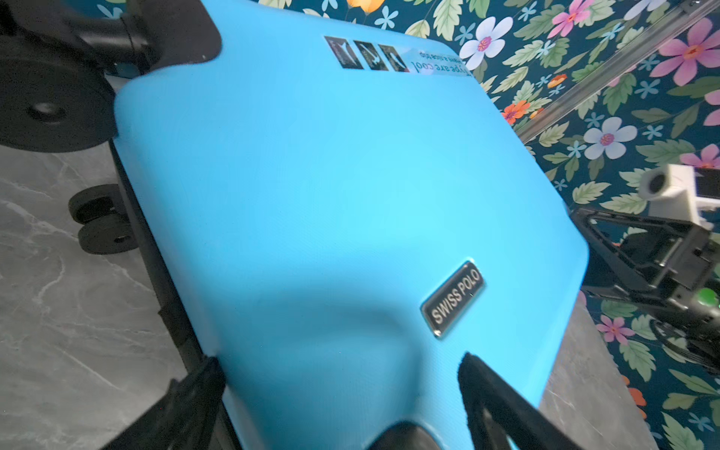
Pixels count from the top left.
How much larger is the depth of point <512, 248> than that of point <261, 352>, in cm? Round it.
9
What's the length of the vector from point <383, 186> to the shell located at <331, 195>, in cm? Round it.
3
quick check: the shell located at <331, 195> or point <614, 410> closer to cam?
shell located at <331, 195>
Point <608, 419> is how far from the camera, in cm? Round it.
47
Give me the direct distance from point <343, 172> to point <261, 352>. Report lengths in cm. Round it.
8
What's the z-distance of point <343, 172> from the camera, in cm? Round it.
13
distance camera point <383, 186>
Report lengths in cm. Round it.
14
distance from camera to point <387, 41>, in cm? Round it.
21
